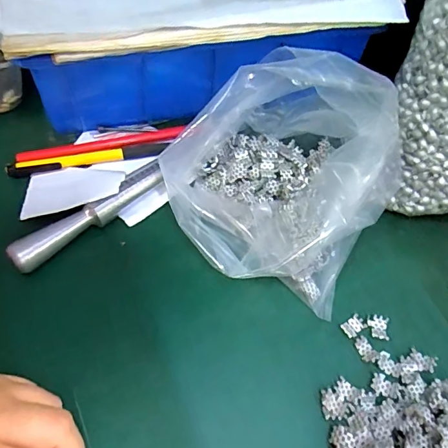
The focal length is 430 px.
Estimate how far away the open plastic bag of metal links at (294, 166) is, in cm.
29.5
